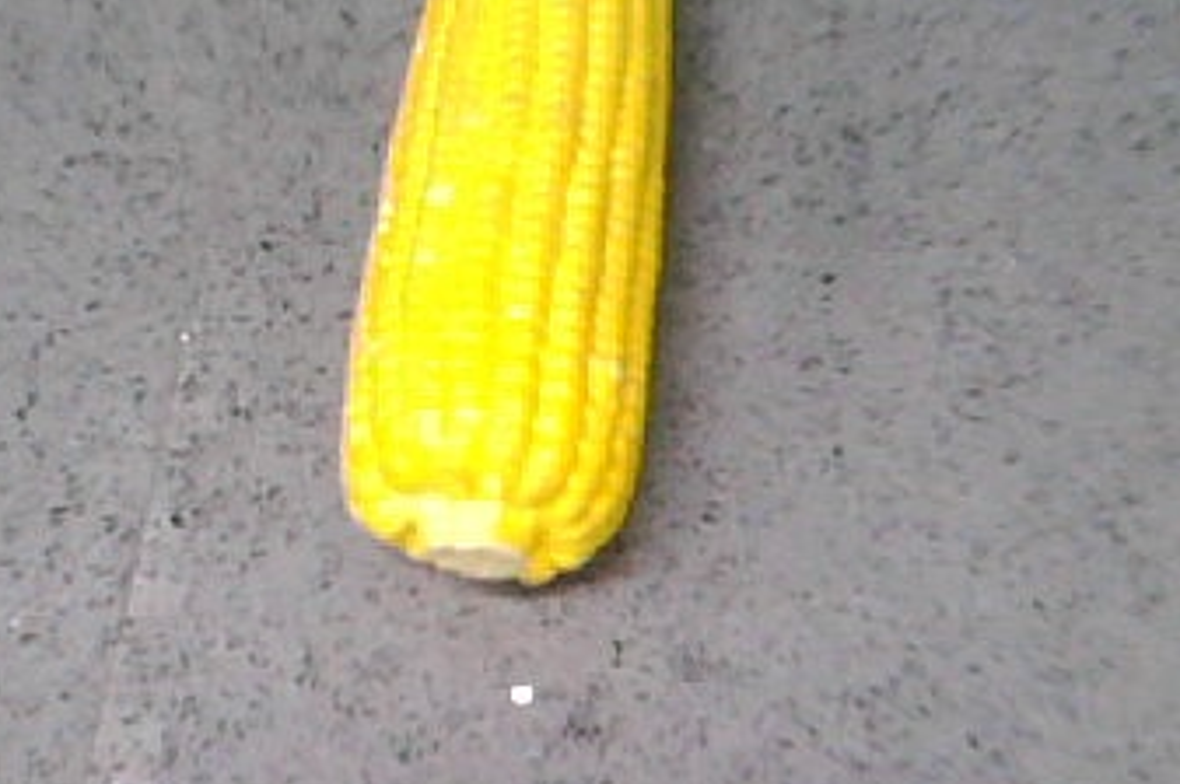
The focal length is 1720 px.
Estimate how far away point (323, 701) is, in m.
0.303
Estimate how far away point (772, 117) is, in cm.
34.7
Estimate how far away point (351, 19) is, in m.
0.361
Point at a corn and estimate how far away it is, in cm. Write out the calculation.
Location: (505, 327)
Opposite edges: (388, 175), (663, 200)
Size in pixels = √((663 − 388)² + (200 − 175)²) = 276 px
True size ≈ 4.8 cm
Depth = focal length × true size / size in pixels = 1720 × 4.8 / 276 = 29.9 cm
